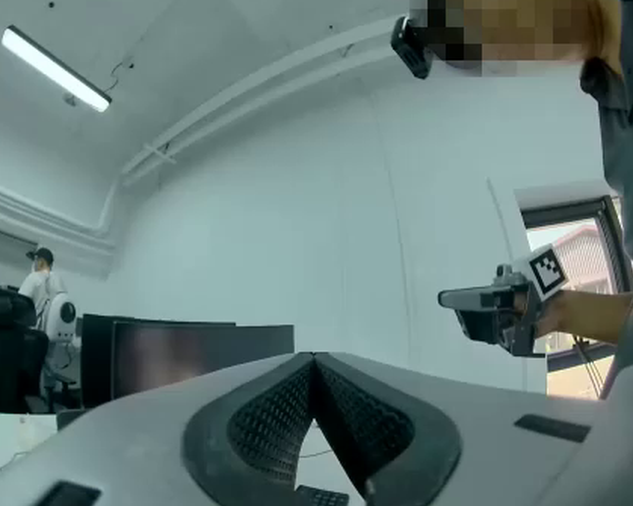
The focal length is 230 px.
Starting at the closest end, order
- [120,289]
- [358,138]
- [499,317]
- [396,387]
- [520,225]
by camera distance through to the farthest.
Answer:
[396,387], [499,317], [520,225], [358,138], [120,289]

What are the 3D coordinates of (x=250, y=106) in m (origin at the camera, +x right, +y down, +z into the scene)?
(-0.514, -1.145, 1.542)

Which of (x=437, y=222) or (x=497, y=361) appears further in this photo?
(x=437, y=222)

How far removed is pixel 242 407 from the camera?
0.211ft

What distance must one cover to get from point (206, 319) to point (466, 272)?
1.620m

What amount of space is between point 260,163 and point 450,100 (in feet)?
4.708

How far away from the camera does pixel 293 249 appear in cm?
135.8

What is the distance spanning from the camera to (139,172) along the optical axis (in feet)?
7.027

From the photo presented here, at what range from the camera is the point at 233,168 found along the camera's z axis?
5.940 ft

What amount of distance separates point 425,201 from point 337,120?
88.8 centimetres

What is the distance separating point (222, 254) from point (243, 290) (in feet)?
1.169

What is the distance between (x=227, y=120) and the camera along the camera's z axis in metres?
1.644

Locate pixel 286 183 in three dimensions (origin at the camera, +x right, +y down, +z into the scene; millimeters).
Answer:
(-207, -481, 1521)

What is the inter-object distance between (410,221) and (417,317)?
482 millimetres

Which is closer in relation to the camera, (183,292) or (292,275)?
(292,275)

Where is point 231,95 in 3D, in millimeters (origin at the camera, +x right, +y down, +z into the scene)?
(-635, -1188, 1442)

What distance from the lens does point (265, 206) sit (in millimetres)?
1544

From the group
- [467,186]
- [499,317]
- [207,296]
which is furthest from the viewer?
[207,296]

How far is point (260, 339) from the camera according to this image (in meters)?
0.644

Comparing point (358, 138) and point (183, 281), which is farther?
point (183, 281)

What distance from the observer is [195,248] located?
1.739 meters

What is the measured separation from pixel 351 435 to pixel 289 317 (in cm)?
122.2

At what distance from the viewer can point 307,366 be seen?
100 millimetres
